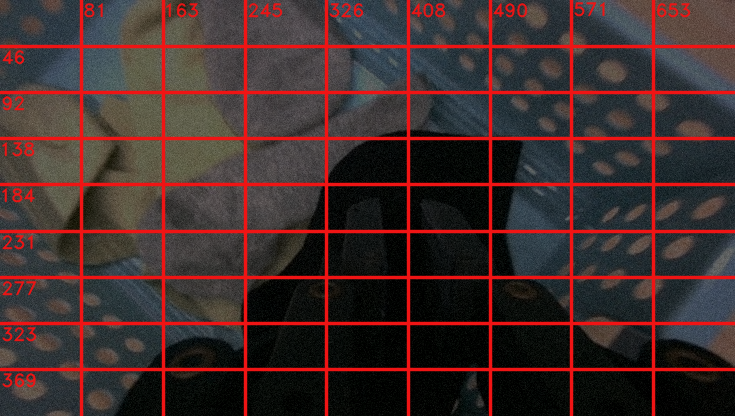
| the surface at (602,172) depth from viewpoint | 6.4 in |
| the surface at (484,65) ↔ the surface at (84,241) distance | 8.2 in |
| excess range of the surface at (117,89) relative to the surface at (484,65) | 1.6 in |
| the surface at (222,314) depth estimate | 7.1 in |
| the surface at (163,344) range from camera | 7.1 in |
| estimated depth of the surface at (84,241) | 7.4 in |
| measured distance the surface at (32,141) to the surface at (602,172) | 10.9 in |
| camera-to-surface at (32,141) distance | 7.6 in |
